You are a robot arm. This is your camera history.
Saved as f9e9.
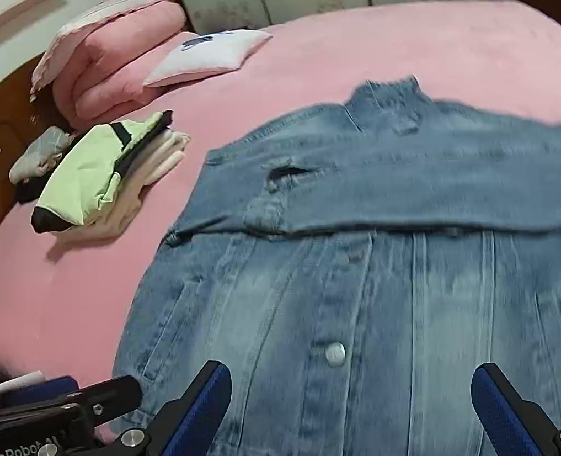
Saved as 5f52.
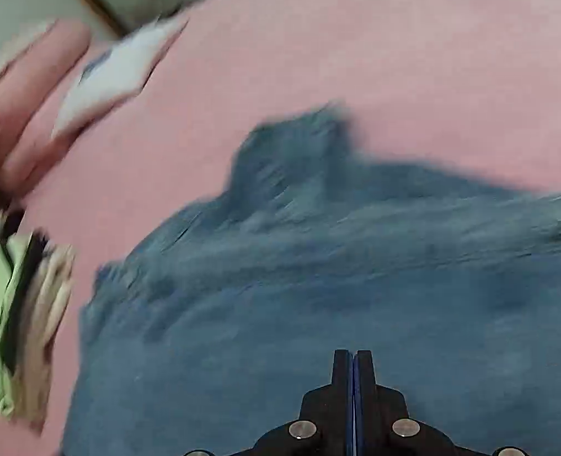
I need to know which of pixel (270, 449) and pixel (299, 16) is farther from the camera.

Pixel (299, 16)

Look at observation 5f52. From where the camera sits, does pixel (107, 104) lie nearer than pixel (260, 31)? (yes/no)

No

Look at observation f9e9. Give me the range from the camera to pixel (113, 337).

41.7 centimeters

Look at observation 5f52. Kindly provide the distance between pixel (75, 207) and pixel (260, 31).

41.3 centimeters

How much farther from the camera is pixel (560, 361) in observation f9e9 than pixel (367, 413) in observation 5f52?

14.3 centimeters

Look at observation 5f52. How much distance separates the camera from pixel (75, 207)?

48.0 centimeters

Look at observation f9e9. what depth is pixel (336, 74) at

74.2 centimeters

